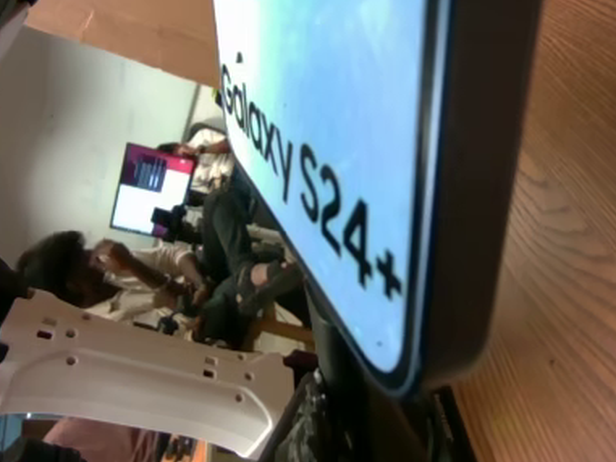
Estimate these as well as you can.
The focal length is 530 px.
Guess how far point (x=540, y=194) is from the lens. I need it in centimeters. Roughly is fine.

42 cm from the camera.

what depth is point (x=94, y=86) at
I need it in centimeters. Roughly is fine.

Roughly 343 cm.

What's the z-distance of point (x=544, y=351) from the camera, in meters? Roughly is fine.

It's about 0.38 m away.

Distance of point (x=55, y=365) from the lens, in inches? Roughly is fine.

13 in from the camera.

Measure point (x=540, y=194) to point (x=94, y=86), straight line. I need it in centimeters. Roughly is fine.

Estimated: 349 cm.

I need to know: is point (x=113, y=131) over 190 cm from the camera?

yes

